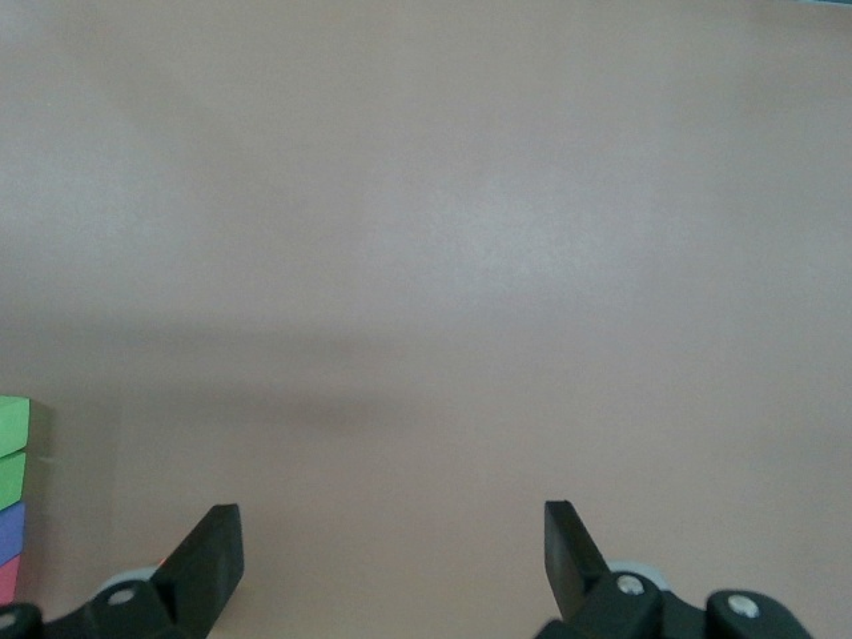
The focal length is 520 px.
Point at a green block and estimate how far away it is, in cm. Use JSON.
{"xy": [13, 406], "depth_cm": 59.6}
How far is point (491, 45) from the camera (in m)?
0.583
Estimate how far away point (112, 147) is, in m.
0.593
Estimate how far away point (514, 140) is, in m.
0.594
